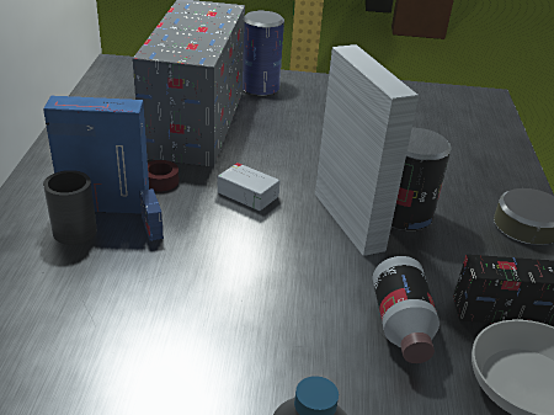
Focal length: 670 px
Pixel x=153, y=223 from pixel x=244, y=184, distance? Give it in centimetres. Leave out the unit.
14.0
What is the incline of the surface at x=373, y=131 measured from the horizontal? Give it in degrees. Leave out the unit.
90
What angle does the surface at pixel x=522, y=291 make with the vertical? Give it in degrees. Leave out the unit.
0
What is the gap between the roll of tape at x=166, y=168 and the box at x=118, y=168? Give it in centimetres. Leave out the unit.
2.1
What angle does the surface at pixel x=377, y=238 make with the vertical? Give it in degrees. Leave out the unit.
0
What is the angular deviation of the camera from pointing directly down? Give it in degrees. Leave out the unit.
56
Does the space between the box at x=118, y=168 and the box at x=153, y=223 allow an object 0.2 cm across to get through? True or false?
True.
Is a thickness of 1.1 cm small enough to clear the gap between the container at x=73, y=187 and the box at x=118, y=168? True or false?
True.
